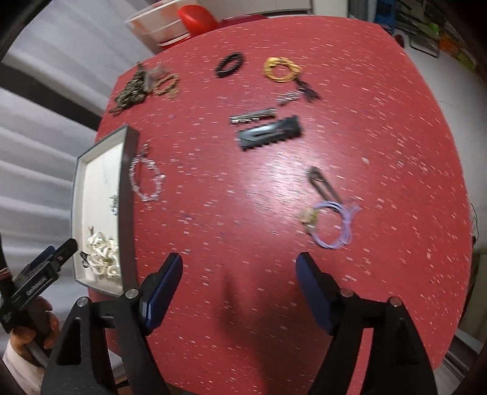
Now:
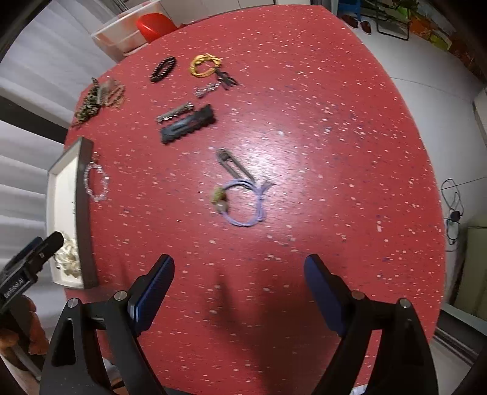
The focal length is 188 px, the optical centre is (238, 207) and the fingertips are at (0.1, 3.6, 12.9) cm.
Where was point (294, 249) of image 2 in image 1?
[368, 271]
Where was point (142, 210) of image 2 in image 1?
[211, 219]
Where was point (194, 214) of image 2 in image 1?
[279, 232]
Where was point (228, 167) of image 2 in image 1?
[317, 187]
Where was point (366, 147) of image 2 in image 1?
[426, 182]
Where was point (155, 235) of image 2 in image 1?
[227, 248]
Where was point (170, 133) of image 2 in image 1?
[250, 138]
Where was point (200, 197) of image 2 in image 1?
[286, 214]
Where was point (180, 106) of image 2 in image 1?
[261, 110]
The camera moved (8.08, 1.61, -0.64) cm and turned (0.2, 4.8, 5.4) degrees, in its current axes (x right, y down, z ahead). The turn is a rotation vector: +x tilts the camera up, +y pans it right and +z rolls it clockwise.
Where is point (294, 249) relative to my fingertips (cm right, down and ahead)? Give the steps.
In image 1: (368, 271)
Lens distortion: too large to triangulate
Depth ≈ 18.5 cm
Right of the camera ≈ 5.8 cm
Down from the camera ≈ 4.4 cm
Offset = (right, down, depth) - fingertips = (5.8, 4.4, 18.5) - (0.1, 3.6, 12.9) = (5.7, 0.8, 5.6) cm
Would closing now pinch that exact spot? no
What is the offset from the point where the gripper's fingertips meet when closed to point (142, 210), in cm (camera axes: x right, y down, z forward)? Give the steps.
In image 1: (211, 219)
Lens distortion: too large to triangulate
Depth ≈ 23.3 cm
Right of the camera ≈ -13.2 cm
Down from the camera ≈ 0.4 cm
Offset = (right, down, depth) - fingertips = (-13.2, 0.4, 23.3) - (0.1, 3.6, 12.9) = (-13.3, -3.2, 10.4) cm
Would closing now pinch that exact spot? no
